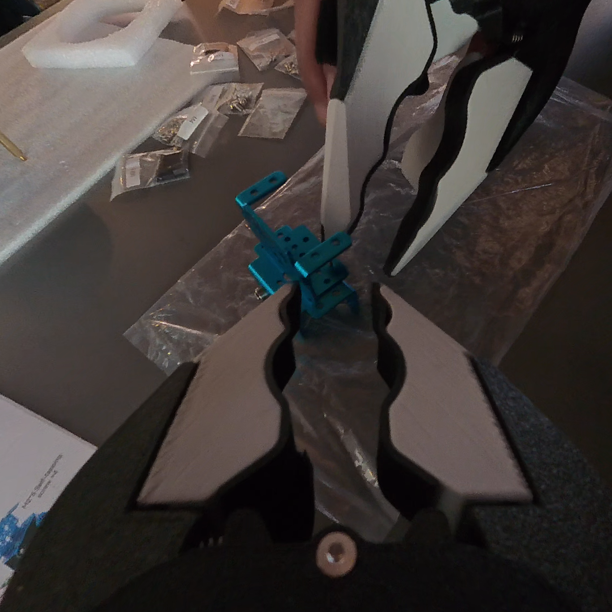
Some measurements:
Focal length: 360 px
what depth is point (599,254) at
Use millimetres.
176

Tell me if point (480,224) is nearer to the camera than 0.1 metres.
No

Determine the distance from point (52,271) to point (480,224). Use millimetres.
274

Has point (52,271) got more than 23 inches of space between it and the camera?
No

